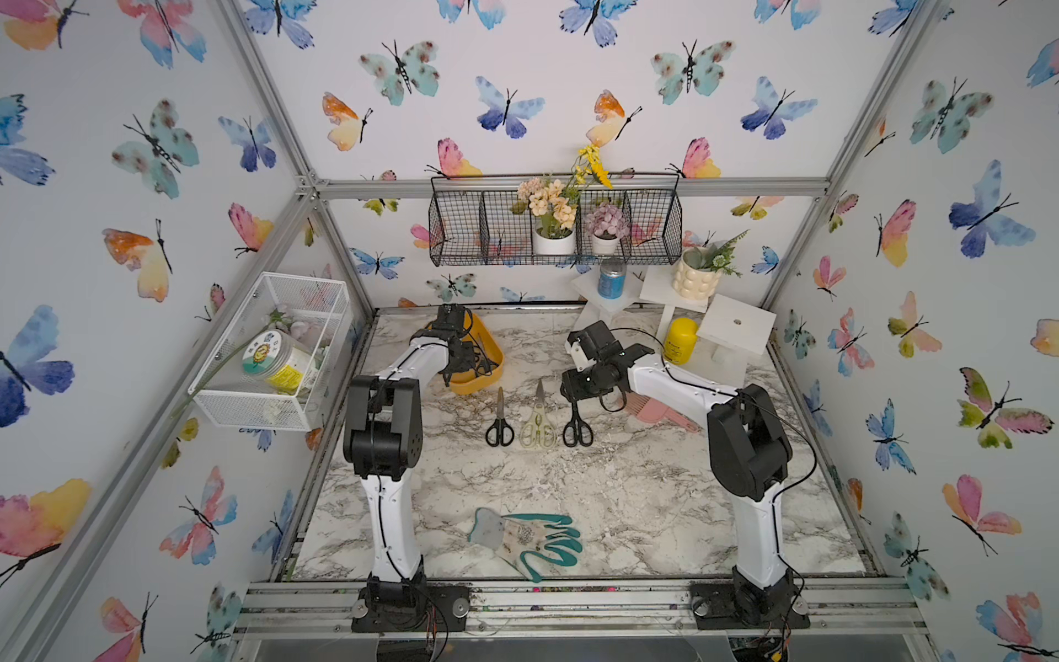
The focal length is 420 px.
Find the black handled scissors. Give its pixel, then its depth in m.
(501, 431), 0.983 m
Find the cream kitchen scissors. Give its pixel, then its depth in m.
(539, 428), 0.983 m
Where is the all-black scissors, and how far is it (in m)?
(575, 432), 0.983 m
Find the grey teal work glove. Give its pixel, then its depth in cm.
(515, 537), 82.1 cm
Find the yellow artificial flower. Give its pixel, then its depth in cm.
(593, 154), 83.5 cm
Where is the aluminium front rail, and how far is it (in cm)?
(268, 608), 76.5 cm
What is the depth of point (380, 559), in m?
0.631
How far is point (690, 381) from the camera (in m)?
0.616
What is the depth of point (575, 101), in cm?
84.9
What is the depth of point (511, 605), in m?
0.764
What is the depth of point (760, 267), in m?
1.165
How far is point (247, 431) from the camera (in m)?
0.791
